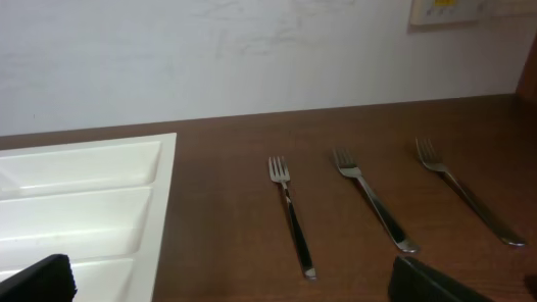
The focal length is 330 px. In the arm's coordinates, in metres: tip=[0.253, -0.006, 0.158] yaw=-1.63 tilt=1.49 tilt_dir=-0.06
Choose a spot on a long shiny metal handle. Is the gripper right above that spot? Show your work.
Long shiny metal handle: at (494, 222)
Where the gripper would land: below the picture
Gap right in the picture ~ 0.263 m
Gap up in the picture ~ 0.195 m
Picture right, in the arm's axes = (cos(yaw), sin(yaw)) = (cos(-1.63), sin(-1.63)) = (-0.059, -0.998)
Picture up, in the arm's axes = (-sin(yaw), cos(yaw)) = (0.998, -0.059)
Move = gap right * picture right + gap up * picture up = 0.263 * (-0.059, -0.998) + 0.195 * (0.998, -0.059) = (0.179, -0.274) m
Target = tip + move = (0.253, -0.006) + (0.179, -0.274) = (0.432, -0.280) m
Length of the move = sqrt(0.179**2 + (-0.274)**2) = 0.327 m
Lined up (within 0.02 m)? 0.327 >= 0.02, so no
